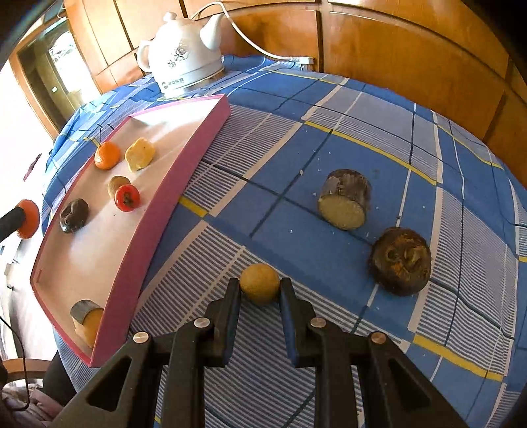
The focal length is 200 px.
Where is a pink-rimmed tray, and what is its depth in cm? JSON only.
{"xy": [99, 263], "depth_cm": 14.7}
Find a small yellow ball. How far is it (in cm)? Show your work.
Location: (259, 280)
Opposite edges: (246, 268), (275, 297)
Apparent size = √((275 - 246)² + (297 - 268)²) = 41 px
Actual size ≈ 2.4 cm
Distance from the camera = focal length · actual size / apparent size = 200 · 2.4 / 41 = 11.7 cm
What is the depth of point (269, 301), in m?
0.115
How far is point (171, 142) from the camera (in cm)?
21.7
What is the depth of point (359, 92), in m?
0.244
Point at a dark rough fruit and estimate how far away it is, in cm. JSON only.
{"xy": [399, 262], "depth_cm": 10.2}
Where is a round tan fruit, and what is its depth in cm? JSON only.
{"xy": [118, 180], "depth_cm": 16.3}
